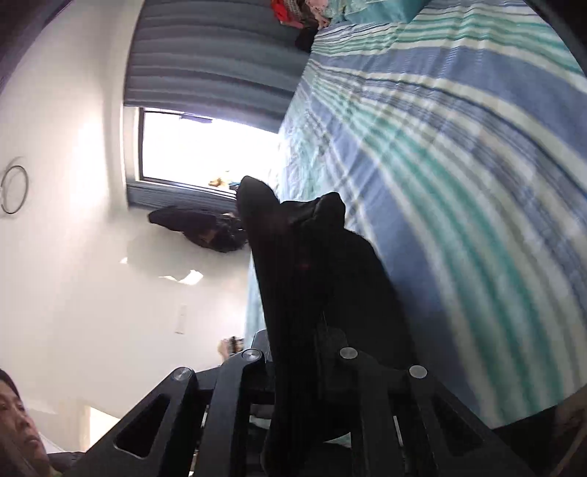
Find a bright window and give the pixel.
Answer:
[206,150]

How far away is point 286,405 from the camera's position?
0.063 meters

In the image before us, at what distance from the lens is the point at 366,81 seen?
13.52 inches

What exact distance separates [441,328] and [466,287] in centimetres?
3.6

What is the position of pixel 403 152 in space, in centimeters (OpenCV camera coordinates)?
(12.0, -11.2, 21.6)

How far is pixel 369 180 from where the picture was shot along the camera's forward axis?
0.285 m

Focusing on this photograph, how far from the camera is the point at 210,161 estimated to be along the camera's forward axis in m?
3.134

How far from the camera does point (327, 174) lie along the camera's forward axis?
1.501 feet

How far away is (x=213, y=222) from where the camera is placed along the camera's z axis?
2657 millimetres

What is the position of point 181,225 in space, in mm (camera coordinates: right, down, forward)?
(-1466, -347, 2599)

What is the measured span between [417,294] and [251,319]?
0.905 m

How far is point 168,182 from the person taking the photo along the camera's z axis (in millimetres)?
2933

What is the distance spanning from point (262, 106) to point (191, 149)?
1.499 m

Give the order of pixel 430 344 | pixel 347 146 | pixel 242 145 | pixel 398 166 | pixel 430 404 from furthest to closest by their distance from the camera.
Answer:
pixel 242 145, pixel 347 146, pixel 398 166, pixel 430 344, pixel 430 404

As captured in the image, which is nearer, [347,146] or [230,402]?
[230,402]

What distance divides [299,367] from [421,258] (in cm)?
14.9

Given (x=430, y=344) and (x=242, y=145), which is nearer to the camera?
(x=430, y=344)

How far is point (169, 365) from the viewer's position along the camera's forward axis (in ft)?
5.895

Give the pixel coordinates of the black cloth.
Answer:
[316, 279]
